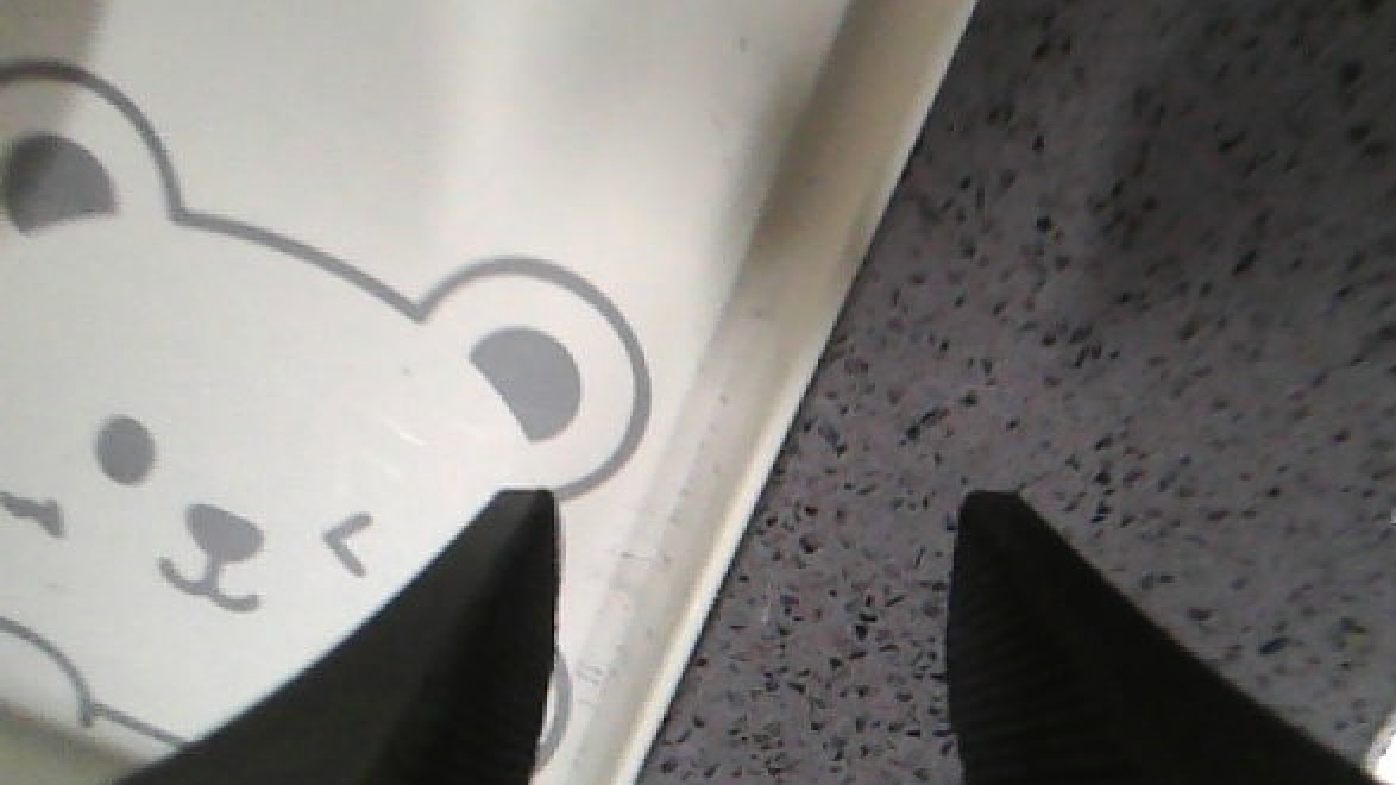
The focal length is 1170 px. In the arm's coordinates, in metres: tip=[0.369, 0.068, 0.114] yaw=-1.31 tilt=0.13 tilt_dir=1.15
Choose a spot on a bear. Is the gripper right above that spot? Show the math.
Bear: at (250, 434)
Where the gripper would land: (779, 434)
Gap right in the image ≈ -0.074 m
Gap up in the image ≈ -0.005 m
Image right, in the arm's axes = (cos(yaw), sin(yaw)) = (cos(-1.31), sin(-1.31)) = (0.258, -0.966)
Image up, in the arm's axes = (-sin(yaw), cos(yaw)) = (0.966, 0.258)
Move = gap right × image right + gap up × image up = -0.074 × (0.258, -0.966) + (-0.005) × (0.966, 0.258) = (-0.024, 0.070) m
New position = tip + move = (0.369, 0.068) + (-0.024, 0.070) = (0.345, 0.138) m
Distance to move = √((-0.024)² + 0.070²) = 0.074 m
Lined up (within 0.02 m)? 0.074 ≥ 0.02, so no
